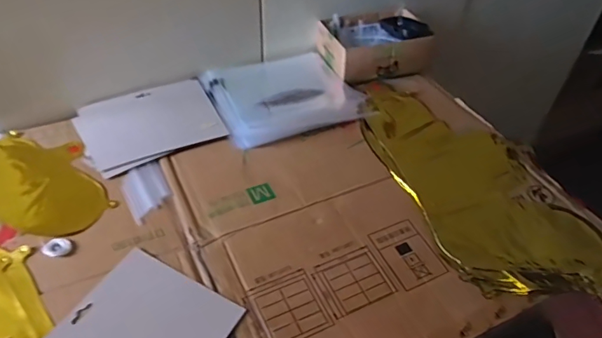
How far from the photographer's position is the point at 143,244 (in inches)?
23.19

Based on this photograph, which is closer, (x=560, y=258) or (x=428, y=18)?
(x=560, y=258)

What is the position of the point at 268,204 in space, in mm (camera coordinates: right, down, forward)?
(-45, 51, 646)

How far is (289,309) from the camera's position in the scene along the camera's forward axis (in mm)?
535

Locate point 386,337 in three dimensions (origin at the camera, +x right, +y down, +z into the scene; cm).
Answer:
(9.9, 19.4, 52.5)

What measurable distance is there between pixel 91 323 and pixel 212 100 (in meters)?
0.415

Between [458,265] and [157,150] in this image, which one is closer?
[458,265]

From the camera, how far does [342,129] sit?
76.9cm

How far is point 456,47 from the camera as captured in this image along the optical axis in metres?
1.149

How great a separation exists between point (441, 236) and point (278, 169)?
252mm

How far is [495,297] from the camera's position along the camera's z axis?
0.567 metres

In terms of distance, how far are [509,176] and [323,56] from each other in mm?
410

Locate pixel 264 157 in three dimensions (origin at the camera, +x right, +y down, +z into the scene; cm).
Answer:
(-5.6, -1.8, 71.3)

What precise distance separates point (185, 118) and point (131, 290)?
0.324 m

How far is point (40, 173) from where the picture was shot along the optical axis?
68.3cm

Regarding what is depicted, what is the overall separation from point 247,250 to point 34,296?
0.250 m

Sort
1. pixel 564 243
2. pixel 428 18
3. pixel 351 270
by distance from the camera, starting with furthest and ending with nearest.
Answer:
pixel 428 18 → pixel 564 243 → pixel 351 270

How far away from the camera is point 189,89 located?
2.690 ft

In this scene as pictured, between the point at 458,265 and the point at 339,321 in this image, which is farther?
the point at 458,265

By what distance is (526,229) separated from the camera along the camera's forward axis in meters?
0.657

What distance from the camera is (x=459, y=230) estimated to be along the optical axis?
63.7 cm

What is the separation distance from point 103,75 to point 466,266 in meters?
0.636

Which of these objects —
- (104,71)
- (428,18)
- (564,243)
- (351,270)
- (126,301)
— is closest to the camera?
(126,301)
